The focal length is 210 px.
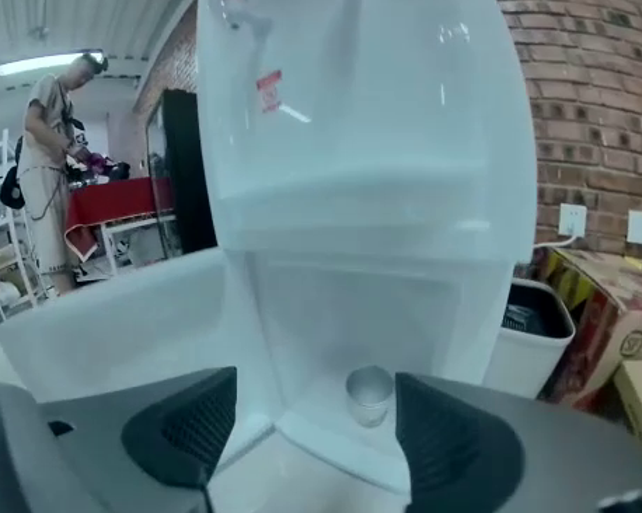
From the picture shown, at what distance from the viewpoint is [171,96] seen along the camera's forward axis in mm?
651

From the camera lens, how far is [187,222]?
2.570ft

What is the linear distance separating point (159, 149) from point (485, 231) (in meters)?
1.110

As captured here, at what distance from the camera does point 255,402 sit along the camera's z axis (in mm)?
290

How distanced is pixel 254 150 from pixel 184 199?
0.766m

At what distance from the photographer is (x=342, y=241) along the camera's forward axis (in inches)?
5.72

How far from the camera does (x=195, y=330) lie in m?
0.217

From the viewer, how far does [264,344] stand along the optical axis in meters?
0.290

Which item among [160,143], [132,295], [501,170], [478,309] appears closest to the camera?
[501,170]

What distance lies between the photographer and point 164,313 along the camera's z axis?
0.191m

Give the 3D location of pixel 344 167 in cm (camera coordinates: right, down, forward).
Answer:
(1.7, -6.5, 14.8)

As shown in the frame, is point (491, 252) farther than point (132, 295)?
No

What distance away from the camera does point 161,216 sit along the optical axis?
2.881ft

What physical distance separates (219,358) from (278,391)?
0.141 meters

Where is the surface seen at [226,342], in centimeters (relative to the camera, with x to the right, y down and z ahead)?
(-12.4, 11.2, 24.8)

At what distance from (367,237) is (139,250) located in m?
1.459

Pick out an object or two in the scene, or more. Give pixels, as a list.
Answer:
- person (46, 154)
- small clear cup (369, 394)
- white bin (530, 337)

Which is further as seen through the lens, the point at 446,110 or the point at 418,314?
the point at 418,314
